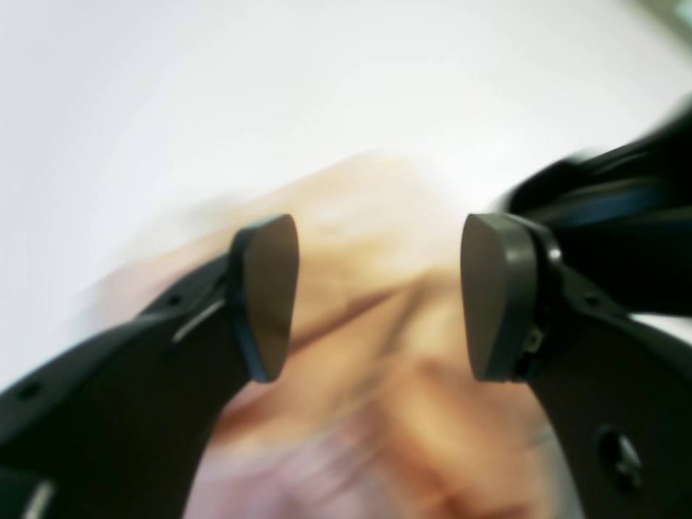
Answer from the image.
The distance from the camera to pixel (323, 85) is 294 millimeters.
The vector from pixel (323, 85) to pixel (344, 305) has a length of 171 millimeters.
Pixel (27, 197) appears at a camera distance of 222 millimeters.
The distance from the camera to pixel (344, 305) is 221 millimeters.
